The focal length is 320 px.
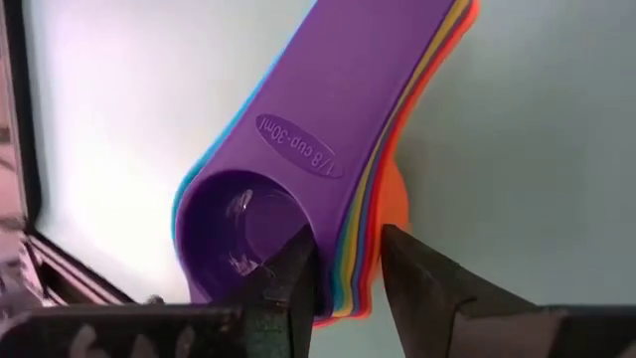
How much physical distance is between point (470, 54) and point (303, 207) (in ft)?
0.33

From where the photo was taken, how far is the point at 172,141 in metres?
0.24

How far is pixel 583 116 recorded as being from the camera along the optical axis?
11.7 cm

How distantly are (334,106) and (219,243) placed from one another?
0.06 m

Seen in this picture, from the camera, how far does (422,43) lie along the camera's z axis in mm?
89

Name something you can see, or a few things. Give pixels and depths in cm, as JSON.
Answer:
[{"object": "nested cups", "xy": [353, 283], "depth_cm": 10.0}]

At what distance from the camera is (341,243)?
89 mm

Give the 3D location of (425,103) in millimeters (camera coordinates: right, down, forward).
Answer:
(47, -35, 145)

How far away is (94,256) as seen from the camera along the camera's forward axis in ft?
1.08

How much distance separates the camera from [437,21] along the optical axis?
8.9cm

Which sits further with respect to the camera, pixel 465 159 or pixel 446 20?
pixel 465 159

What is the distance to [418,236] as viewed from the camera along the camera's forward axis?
155 mm

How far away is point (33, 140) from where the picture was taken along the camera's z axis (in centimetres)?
37.5

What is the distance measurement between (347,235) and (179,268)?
213 mm

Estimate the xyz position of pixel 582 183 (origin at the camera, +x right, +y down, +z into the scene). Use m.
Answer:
(0.099, 0.000, 0.120)

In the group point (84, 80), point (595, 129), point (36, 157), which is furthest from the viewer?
point (36, 157)

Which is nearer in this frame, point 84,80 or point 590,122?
point 590,122

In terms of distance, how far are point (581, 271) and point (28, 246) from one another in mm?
532
